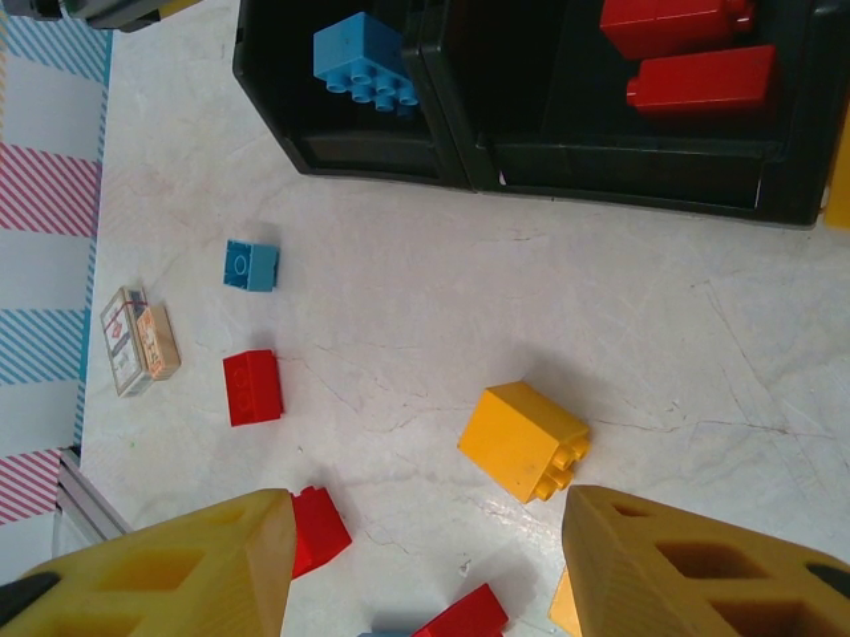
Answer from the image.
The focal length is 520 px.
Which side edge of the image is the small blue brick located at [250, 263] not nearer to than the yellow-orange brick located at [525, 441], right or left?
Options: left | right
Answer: right
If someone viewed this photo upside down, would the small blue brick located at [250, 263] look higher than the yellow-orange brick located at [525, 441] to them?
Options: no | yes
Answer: no
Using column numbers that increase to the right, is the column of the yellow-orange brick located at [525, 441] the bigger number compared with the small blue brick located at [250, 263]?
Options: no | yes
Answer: yes
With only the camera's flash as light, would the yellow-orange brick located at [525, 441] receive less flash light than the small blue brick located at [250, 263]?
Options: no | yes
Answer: no
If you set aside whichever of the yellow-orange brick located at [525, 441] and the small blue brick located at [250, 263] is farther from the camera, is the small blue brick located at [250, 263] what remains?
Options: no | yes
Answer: no
